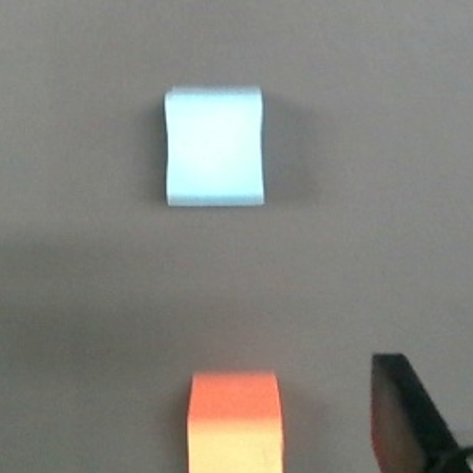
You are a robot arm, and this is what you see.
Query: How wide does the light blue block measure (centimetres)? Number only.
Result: 5.8
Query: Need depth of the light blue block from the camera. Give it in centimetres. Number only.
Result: 42.6
